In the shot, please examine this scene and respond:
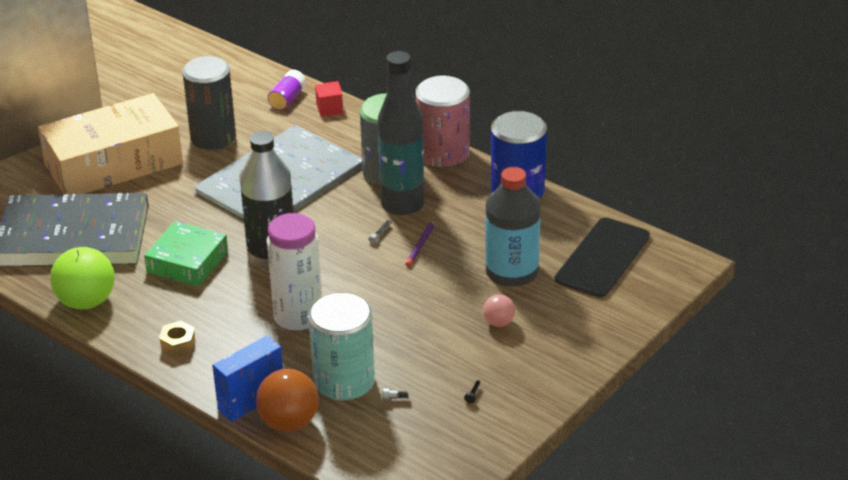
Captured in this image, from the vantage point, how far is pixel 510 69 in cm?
422.2

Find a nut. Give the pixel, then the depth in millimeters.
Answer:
[181, 336], 2194 millimeters

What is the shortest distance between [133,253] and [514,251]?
1.637 ft

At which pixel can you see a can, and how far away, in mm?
(445, 120), 2424 mm

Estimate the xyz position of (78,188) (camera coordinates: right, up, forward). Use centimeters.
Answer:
(-47.5, 7.1, 243.3)

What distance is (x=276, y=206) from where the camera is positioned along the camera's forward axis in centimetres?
224.7

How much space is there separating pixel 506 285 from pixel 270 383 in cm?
38.4

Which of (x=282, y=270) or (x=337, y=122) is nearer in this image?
(x=282, y=270)

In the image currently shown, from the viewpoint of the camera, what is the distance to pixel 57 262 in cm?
221.8

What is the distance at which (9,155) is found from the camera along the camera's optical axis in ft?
8.250

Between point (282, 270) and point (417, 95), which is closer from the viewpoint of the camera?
point (282, 270)

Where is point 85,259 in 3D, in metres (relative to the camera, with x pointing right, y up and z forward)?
(-0.423, -0.024, 2.209)

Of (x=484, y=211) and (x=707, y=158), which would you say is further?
(x=707, y=158)

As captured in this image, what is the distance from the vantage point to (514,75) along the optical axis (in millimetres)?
4201

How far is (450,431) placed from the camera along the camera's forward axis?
205.8 centimetres

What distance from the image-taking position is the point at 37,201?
7.847 feet

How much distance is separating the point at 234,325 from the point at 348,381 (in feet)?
0.688

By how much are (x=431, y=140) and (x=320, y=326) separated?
488mm

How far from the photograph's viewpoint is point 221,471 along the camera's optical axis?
317.3 cm
